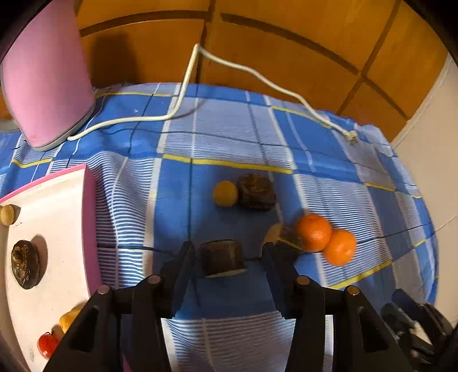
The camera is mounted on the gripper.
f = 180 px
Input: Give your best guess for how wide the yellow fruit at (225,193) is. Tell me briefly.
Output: It measures about 2.3 cm.
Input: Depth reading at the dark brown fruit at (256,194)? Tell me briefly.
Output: Looks like 16.8 cm.
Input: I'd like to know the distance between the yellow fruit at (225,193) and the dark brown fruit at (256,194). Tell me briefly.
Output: The distance is about 3.1 cm.
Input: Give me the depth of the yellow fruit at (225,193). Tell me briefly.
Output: About 16.2 cm.
